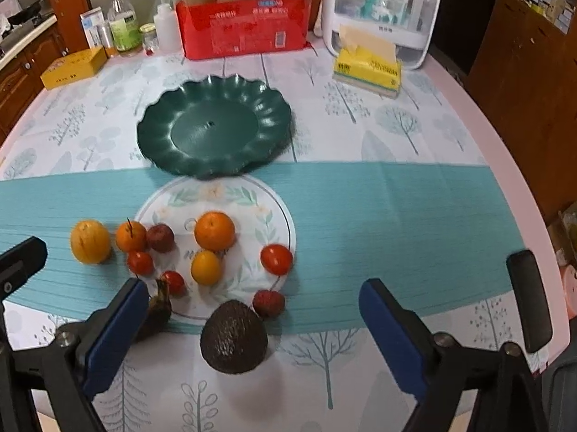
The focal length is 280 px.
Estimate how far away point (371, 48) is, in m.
0.462
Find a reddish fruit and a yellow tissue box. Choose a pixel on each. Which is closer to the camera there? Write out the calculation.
Reddish fruit: pixel (269, 303), depth ≈ 25.4 cm
Yellow tissue box: pixel (84, 64), depth ≈ 55.0 cm
Comparison: 25.4 < 55.0
Closer: reddish fruit
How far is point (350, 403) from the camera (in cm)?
21.4
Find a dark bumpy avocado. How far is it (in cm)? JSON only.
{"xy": [233, 340], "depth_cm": 21.1}
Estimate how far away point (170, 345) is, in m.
0.255
